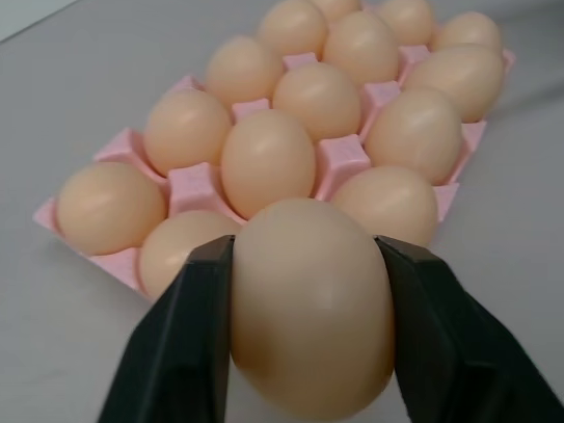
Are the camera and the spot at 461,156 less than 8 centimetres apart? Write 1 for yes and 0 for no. 0
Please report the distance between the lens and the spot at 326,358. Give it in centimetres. Depth: 7.8 centimetres.
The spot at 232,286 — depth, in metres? Approximately 0.088 metres.
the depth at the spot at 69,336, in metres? Approximately 0.147 metres.
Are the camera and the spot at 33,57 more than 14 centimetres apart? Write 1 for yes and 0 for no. 1
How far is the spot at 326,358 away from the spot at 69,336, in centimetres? roughly 11.3 centimetres
